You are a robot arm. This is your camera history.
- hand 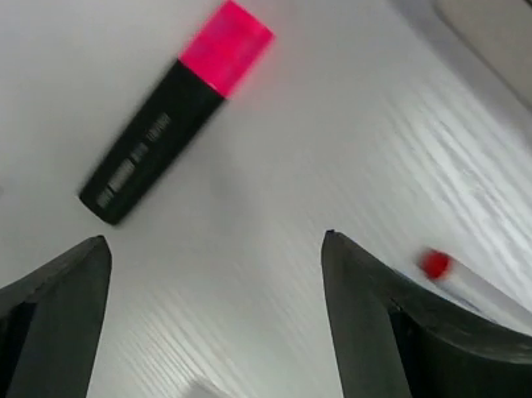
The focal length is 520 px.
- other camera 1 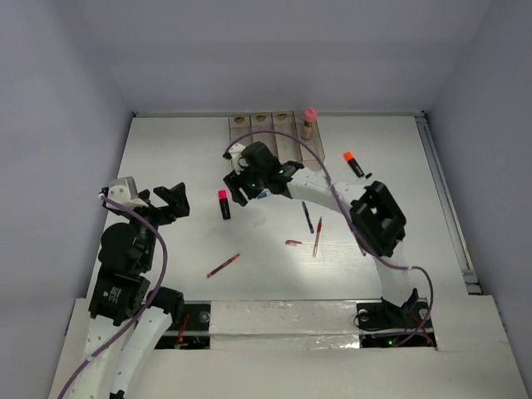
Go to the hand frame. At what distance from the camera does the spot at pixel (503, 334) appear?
8.1 cm.

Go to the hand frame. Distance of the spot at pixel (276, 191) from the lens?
22.1 cm.

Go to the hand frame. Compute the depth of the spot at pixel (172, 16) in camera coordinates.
21.6 cm.

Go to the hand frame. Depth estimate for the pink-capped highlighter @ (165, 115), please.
20.8 cm.

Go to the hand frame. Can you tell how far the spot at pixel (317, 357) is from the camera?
22.7 cm.

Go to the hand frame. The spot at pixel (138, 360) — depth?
23.2 cm.

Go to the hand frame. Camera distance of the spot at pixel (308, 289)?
22.5 cm.

